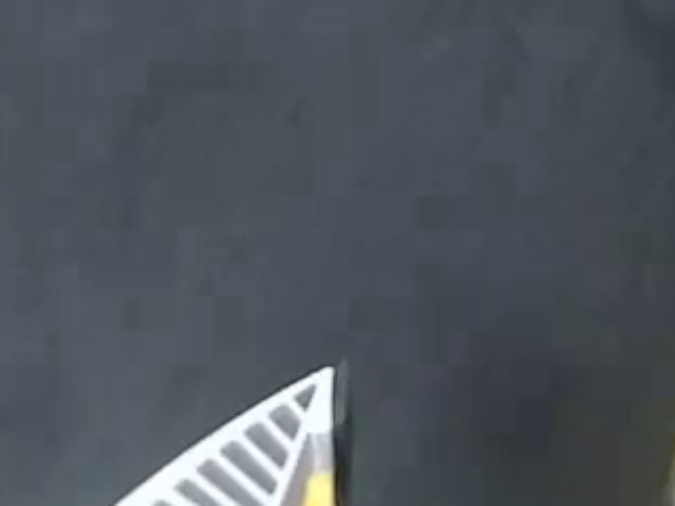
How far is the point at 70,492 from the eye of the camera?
18.0cm

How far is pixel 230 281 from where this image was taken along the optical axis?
0.183 metres

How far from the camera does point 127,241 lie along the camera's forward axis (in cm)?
18.2

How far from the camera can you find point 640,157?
18.8 centimetres

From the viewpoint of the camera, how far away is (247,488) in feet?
0.345

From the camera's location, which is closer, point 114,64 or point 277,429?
point 277,429

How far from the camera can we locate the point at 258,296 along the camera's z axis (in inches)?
7.21

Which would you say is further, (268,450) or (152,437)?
(152,437)

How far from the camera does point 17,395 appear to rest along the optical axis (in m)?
0.180

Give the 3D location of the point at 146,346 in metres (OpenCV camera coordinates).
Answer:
(-0.036, 0.018, 0.182)

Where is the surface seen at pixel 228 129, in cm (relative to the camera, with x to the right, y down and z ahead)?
(-2.1, -2.3, 18.4)

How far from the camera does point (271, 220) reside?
18.4 cm

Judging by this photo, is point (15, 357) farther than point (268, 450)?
Yes

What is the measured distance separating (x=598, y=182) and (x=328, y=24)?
6.1cm

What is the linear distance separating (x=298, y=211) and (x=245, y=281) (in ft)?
0.054

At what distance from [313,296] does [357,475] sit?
0.115 feet

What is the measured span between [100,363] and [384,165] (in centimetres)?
6.5

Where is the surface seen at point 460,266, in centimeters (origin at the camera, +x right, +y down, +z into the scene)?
(2.4, 0.3, 18.5)

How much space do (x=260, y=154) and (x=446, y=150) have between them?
0.118 feet

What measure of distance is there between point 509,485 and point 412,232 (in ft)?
0.172

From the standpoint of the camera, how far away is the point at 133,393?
18.1cm
